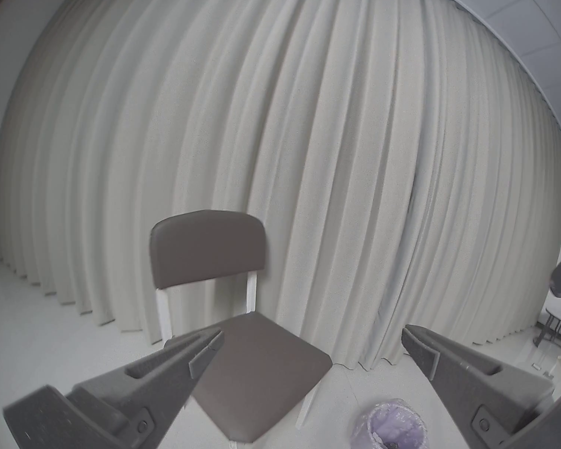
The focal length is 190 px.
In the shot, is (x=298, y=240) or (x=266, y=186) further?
(x=298, y=240)

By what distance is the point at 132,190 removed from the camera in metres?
0.730

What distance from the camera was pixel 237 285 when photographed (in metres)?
0.820

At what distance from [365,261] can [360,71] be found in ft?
3.003

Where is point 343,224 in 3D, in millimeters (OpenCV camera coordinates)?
(287, -2, 844)

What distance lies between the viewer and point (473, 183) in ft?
2.621

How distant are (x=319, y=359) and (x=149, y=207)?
87.6cm

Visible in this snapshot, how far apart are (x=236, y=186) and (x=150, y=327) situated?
2.761 ft

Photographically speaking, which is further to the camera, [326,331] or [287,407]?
[326,331]

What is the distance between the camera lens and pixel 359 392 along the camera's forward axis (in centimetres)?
73.6

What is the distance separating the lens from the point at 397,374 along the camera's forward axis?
83.8 cm

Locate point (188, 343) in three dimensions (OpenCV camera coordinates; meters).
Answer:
(-0.044, 0.053, 0.076)

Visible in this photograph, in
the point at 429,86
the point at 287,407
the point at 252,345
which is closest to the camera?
the point at 287,407

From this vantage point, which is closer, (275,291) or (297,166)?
(297,166)

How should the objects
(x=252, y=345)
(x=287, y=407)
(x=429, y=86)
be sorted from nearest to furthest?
1. (x=287, y=407)
2. (x=252, y=345)
3. (x=429, y=86)

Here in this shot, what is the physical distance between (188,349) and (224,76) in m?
0.955

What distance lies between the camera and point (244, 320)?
2.090 ft

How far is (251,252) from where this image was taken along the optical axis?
669 mm

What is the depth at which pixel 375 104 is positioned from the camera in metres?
0.726

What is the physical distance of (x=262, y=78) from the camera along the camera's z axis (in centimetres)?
69.5

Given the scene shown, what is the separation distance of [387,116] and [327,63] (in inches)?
14.26

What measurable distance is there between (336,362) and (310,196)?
950mm

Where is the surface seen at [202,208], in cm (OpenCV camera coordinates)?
(-33.5, -7.2, 81.3)
